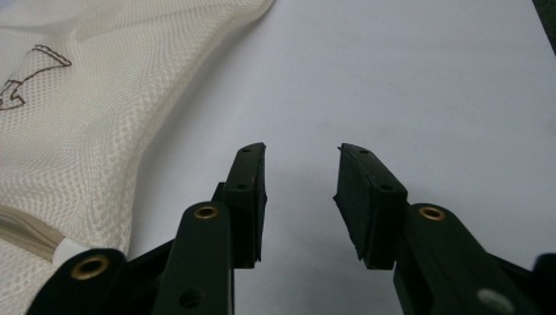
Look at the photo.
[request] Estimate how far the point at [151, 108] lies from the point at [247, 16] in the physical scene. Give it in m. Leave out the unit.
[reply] 0.12
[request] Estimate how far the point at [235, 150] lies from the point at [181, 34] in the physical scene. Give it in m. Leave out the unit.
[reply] 0.11
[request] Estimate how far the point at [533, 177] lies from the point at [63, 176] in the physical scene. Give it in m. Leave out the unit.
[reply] 0.25
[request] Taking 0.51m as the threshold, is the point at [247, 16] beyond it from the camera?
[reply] no
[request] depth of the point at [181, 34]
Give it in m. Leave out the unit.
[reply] 0.22
